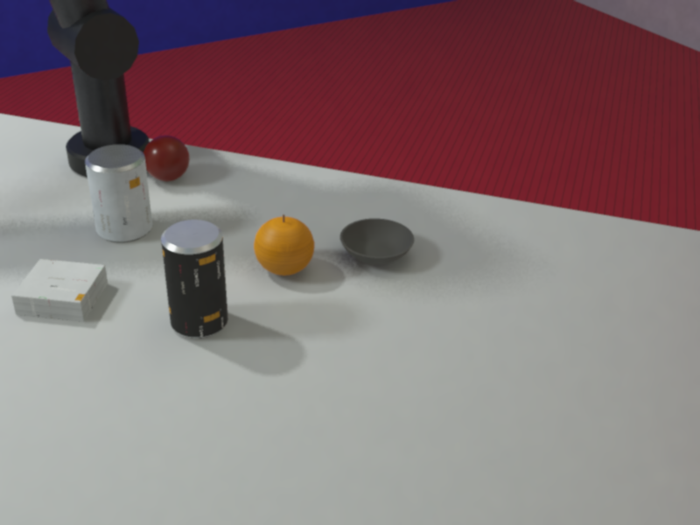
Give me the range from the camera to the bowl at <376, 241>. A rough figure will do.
1.17 metres
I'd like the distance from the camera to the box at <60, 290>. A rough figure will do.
1.02 metres
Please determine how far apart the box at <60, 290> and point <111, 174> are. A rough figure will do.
0.17 metres
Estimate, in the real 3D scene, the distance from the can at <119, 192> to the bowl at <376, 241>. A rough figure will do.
0.34 metres
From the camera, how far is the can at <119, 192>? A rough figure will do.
1.12 metres
